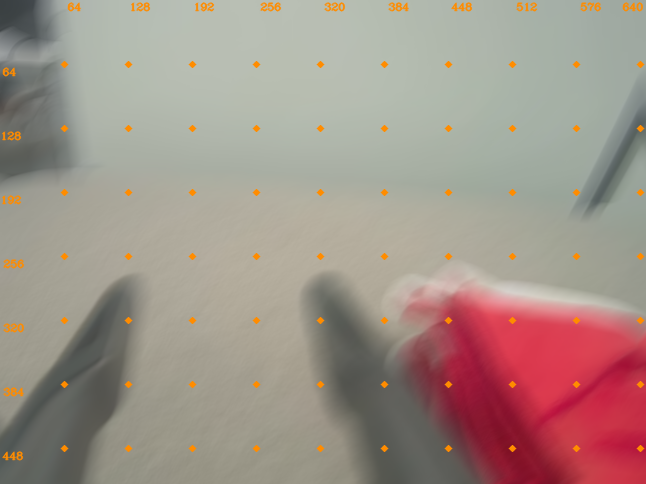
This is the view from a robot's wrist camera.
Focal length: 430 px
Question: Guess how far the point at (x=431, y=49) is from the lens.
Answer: 76.4 cm

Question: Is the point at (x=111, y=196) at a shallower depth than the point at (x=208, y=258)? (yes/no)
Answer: no

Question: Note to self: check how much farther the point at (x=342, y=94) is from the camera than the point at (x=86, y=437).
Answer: 72.4 cm

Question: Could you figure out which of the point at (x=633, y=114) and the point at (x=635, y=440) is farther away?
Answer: the point at (x=633, y=114)

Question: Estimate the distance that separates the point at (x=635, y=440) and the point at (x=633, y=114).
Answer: 81.4 cm

